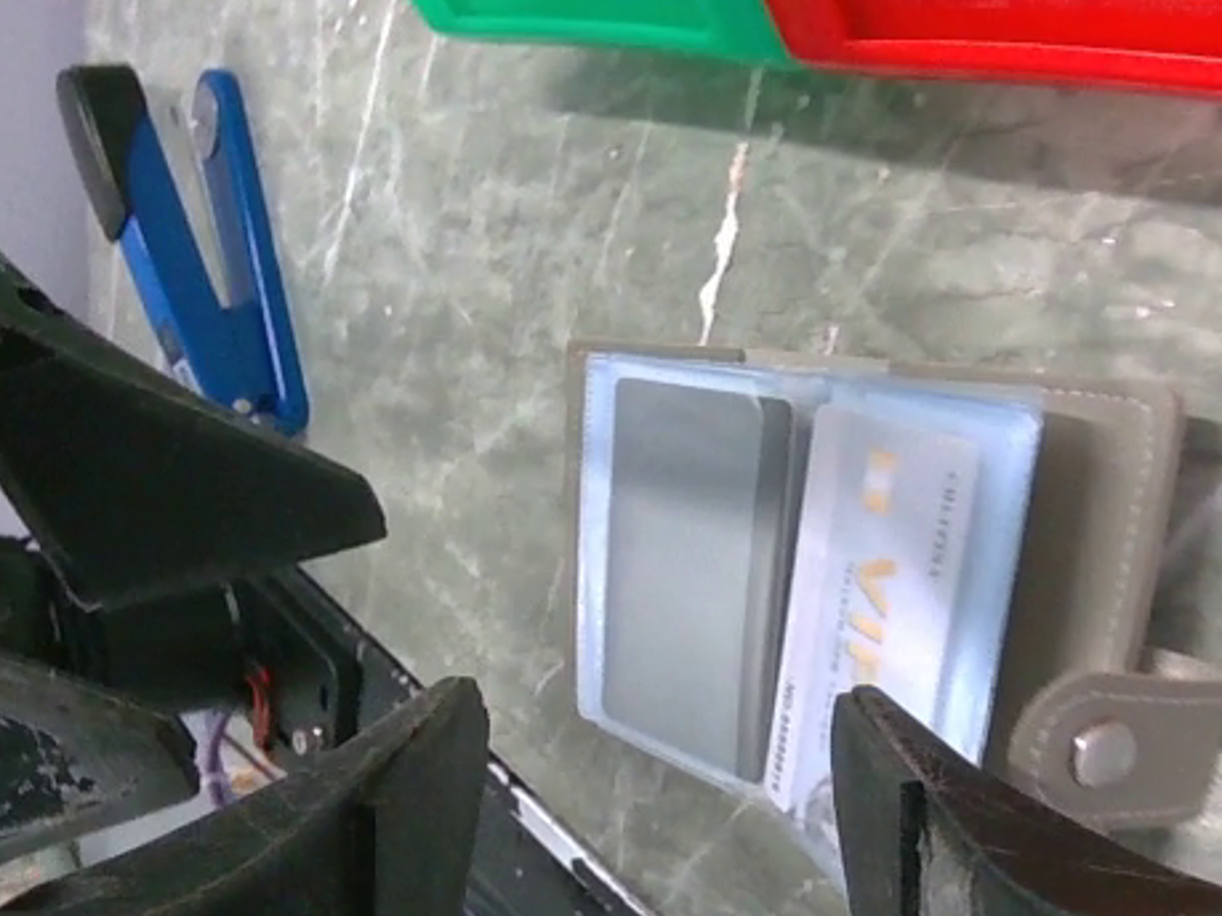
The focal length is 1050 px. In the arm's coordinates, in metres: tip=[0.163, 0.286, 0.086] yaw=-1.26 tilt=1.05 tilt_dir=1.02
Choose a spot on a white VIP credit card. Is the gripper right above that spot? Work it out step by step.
White VIP credit card: at (887, 493)
Where the gripper would land: (901, 639)
Offset right in the image ≈ -0.008 m
Offset up in the image ≈ 0.026 m
Image right, in the arm's axes = (cos(yaw), sin(yaw)) = (cos(-1.26), sin(-1.26)) = (0.306, -0.952)
Image up, in the arm's axes = (-sin(yaw), cos(yaw)) = (0.952, 0.306)
Move = offset right · image right + offset up · image up = -0.008 · (0.306, -0.952) + 0.026 · (0.952, 0.306) = (0.022, 0.016) m
Goal = tip + move = (0.163, 0.286) + (0.022, 0.016) = (0.185, 0.302) m
Length of the move = √(0.022² + 0.016²) = 0.027 m
Lined up (within 0.02 m)? 0.027 ≥ 0.02, so no
